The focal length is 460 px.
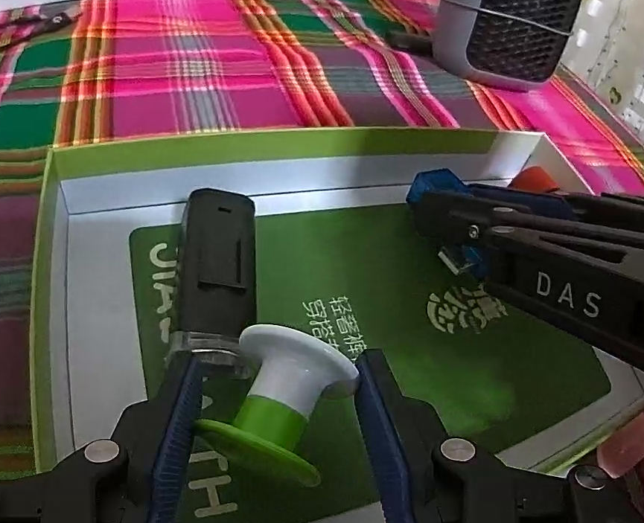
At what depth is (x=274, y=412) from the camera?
10.0 centimetres

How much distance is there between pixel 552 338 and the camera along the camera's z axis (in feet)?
0.59

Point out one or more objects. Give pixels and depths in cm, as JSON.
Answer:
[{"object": "green-and-white box lid", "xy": [56, 275], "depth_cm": 13.2}, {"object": "white-and-green spool", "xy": [282, 405], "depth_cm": 10.1}, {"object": "black stamp-like block", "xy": [218, 251], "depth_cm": 14.3}]

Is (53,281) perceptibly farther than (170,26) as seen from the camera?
No

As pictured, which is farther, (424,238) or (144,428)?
(424,238)

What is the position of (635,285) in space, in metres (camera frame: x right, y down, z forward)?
(0.065, 0.005, 0.078)

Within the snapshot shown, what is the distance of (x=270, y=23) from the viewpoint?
1.019ft

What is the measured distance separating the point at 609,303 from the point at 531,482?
0.04m

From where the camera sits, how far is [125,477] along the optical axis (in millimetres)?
71

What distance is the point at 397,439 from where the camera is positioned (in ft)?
0.28

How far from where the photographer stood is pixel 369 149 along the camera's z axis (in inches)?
7.50

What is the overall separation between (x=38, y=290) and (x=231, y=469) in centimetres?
7.5

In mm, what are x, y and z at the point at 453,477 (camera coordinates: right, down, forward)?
(24, 38, 73)

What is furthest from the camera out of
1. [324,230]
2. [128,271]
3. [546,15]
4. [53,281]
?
[546,15]

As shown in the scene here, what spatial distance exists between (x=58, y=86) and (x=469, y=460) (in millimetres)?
257

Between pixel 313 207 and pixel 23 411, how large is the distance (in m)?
0.14

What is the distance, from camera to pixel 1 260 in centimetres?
14.3

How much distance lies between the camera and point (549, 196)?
166 mm
